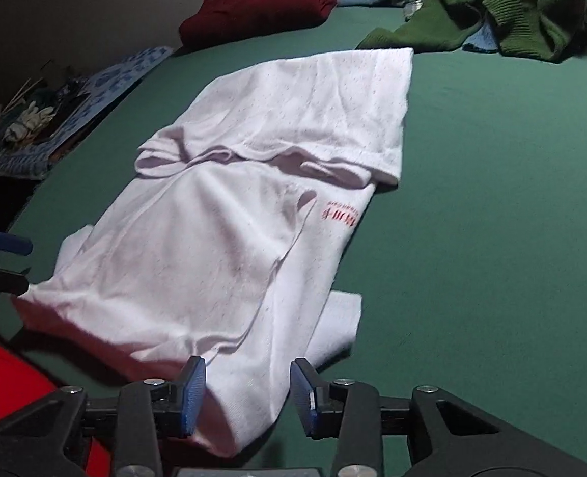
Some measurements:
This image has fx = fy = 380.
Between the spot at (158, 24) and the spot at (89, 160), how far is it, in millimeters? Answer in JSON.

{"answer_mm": 595}

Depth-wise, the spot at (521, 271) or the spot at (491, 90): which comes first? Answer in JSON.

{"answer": "spot at (521, 271)"}

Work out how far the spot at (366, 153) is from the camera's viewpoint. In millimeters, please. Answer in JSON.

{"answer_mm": 278}

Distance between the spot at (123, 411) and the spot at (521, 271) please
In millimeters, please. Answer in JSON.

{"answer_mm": 214}

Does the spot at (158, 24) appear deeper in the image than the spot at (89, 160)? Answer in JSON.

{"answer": true}

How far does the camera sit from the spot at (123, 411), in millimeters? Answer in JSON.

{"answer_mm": 71}

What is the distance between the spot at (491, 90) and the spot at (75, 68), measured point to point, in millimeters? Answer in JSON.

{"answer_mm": 1211}

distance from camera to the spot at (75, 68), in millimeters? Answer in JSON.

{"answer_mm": 1012}

